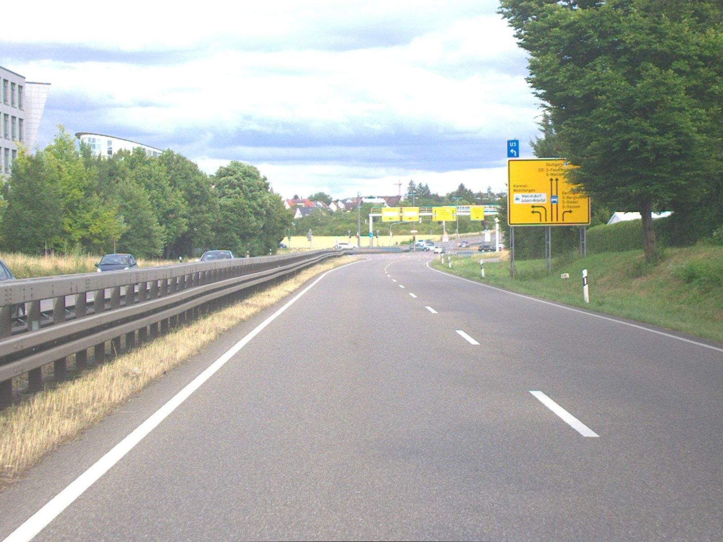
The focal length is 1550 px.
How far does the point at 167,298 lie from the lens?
24.5 m

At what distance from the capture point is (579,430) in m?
12.9

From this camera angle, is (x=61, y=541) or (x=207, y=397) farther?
(x=207, y=397)

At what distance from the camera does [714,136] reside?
5055 cm

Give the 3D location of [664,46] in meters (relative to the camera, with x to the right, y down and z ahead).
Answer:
(9.79, -7.22, 50.09)

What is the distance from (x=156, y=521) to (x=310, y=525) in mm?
876

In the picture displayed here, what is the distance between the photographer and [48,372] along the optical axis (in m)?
15.3

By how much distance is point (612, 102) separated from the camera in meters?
53.8

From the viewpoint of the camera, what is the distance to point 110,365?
1832cm

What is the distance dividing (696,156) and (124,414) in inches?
1618

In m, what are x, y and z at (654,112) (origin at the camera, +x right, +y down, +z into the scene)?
(10.40, -5.60, 55.05)

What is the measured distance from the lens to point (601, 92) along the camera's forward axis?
5149 cm

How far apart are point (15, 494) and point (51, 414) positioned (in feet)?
12.3

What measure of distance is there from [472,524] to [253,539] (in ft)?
4.23

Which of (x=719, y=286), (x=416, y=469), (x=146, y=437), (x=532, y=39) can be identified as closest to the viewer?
(x=416, y=469)

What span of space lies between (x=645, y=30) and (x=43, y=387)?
125ft

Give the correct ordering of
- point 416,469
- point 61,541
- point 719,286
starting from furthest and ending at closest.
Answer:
point 719,286, point 416,469, point 61,541

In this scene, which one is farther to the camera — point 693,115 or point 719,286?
point 693,115

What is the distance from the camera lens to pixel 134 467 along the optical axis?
10634mm

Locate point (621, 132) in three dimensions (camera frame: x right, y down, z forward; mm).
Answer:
(8748, -4647, 52199)

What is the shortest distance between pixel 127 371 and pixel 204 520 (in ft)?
28.5

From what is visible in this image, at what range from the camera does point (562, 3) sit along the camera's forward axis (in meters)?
52.6

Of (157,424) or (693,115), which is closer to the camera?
(157,424)
